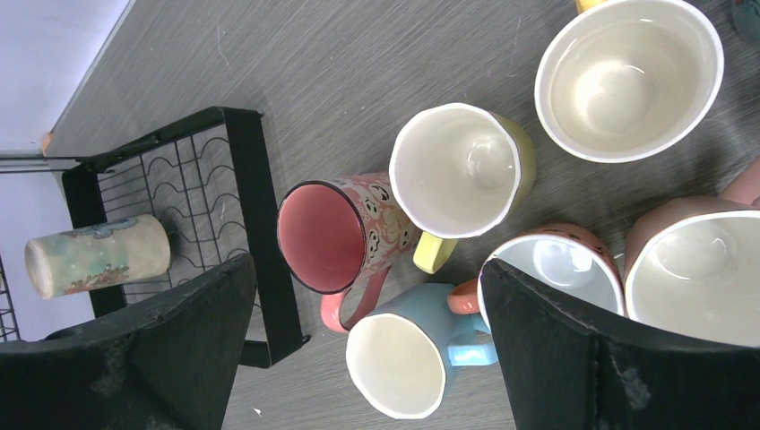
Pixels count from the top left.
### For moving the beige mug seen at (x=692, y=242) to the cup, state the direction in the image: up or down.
up

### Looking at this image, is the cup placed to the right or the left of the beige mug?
left

